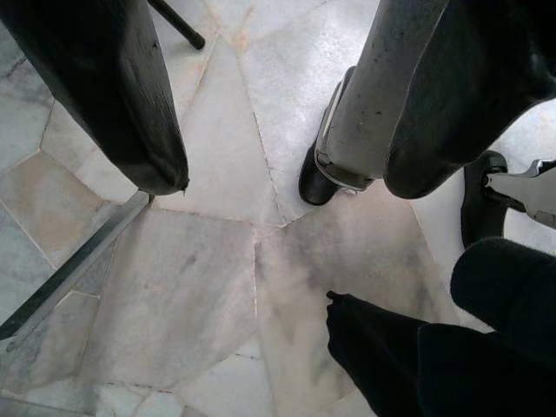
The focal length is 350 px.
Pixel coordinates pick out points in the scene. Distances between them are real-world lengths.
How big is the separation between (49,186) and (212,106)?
0.328 meters

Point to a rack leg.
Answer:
(69, 269)

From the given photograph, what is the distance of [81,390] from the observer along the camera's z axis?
0.609 meters

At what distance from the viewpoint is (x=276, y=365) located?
0.603m

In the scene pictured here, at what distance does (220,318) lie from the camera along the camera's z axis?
0.606m

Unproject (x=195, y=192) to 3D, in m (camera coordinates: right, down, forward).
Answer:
(-0.147, -0.042, 0.611)

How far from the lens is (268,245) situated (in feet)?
1.987

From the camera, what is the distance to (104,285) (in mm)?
612

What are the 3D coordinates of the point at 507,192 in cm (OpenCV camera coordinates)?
(34.5, -3.6, 51.8)

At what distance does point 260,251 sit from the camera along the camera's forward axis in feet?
1.988

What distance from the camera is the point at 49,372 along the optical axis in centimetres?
61.0

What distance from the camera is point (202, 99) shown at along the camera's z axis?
0.611m

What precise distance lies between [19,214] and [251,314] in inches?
18.01

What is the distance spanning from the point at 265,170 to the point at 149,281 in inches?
11.13

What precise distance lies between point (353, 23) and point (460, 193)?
1.159 feet
